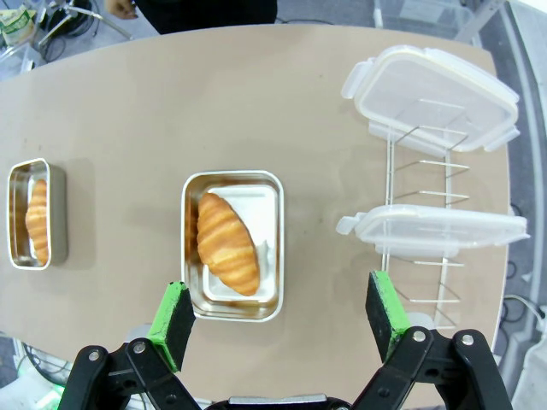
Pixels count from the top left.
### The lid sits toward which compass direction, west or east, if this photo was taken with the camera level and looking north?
east

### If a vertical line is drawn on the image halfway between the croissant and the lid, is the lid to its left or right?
right

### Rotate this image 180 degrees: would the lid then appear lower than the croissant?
yes

